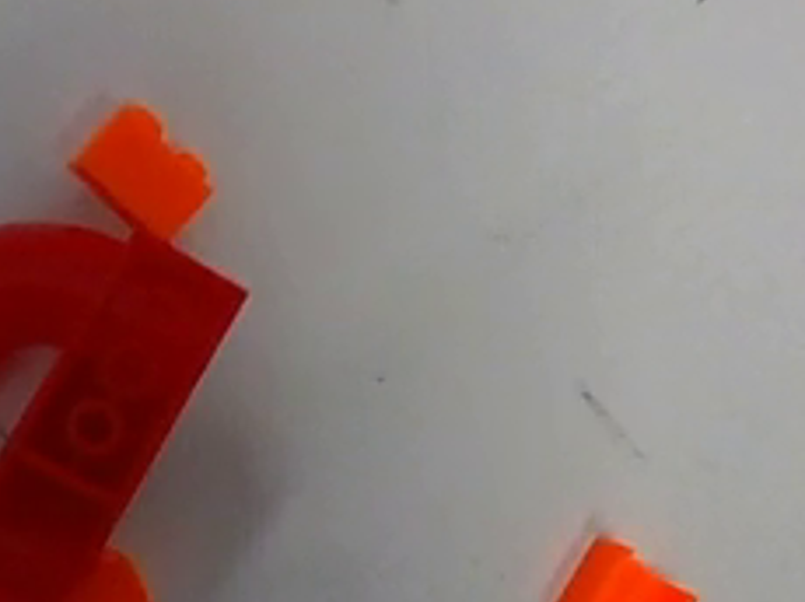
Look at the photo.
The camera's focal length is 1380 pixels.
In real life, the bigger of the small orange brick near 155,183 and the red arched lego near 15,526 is the red arched lego.
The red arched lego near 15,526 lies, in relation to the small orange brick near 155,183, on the left side of it in the image.
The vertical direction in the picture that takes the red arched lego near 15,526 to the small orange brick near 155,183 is up.
